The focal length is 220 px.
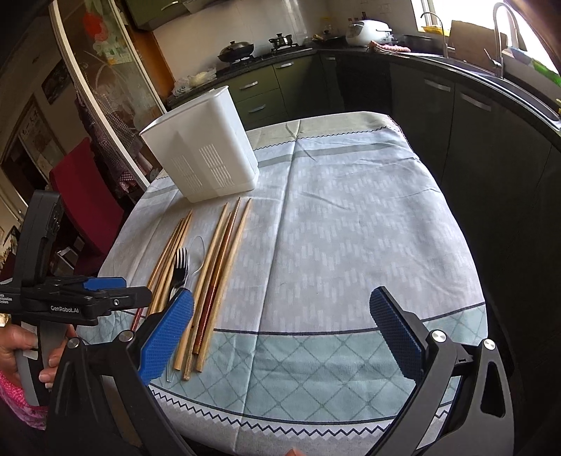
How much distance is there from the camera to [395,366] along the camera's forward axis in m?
0.135

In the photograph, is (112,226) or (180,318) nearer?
(180,318)

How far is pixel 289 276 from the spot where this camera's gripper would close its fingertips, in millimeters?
93

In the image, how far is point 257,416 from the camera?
137mm

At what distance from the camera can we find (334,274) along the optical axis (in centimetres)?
20.8

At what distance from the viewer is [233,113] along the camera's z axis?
263 mm

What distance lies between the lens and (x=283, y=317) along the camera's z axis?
19.5cm

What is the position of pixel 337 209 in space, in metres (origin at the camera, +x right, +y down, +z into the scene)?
(0.073, -0.027, 0.260)

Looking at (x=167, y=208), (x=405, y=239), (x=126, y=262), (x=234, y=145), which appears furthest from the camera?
(x=167, y=208)

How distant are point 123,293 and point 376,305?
0.607 ft

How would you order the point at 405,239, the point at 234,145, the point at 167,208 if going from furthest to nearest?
the point at 167,208, the point at 234,145, the point at 405,239

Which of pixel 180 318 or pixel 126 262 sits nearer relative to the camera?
pixel 180 318

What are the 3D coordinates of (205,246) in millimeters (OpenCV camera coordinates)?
(-102, 20, 287)

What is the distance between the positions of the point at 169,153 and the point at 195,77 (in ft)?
5.744

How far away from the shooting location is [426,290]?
165mm

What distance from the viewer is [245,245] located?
0.267 m

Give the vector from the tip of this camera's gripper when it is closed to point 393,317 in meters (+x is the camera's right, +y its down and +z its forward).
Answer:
(0.051, 0.003, -0.046)

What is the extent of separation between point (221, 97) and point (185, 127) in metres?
0.064

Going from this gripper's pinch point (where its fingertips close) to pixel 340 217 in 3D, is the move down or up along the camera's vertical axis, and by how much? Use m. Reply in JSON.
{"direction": "up", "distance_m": 0.053}

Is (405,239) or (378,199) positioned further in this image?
(378,199)

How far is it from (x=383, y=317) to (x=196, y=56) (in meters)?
2.404

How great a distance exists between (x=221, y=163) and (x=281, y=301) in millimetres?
207

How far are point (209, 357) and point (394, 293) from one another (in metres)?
0.193

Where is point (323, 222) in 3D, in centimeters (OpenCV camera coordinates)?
(5.3, -1.1, 25.4)

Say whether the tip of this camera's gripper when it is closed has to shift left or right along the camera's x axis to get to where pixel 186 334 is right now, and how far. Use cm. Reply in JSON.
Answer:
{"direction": "left", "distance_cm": 10.3}

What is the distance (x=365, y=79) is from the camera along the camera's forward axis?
952mm

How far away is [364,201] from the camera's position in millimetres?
255
